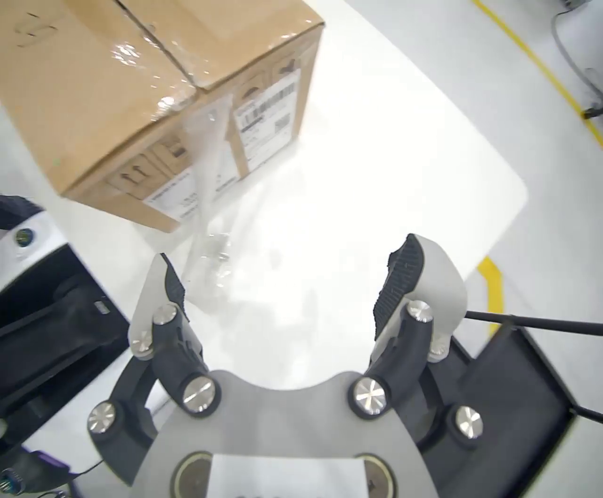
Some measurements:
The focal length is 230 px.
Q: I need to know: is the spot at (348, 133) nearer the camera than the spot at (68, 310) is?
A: yes
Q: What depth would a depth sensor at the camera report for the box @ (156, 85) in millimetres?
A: Approximately 158 mm.
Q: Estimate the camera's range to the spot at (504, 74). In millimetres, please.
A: It's roughly 1209 mm from the lens.
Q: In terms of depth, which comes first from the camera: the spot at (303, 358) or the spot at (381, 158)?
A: It looks like the spot at (303, 358) is nearer.
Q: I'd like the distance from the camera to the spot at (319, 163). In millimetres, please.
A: Somewhere near 333 mm.
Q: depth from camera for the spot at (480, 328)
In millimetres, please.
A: Roughly 954 mm.
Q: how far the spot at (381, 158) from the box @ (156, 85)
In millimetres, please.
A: About 301 mm apart.
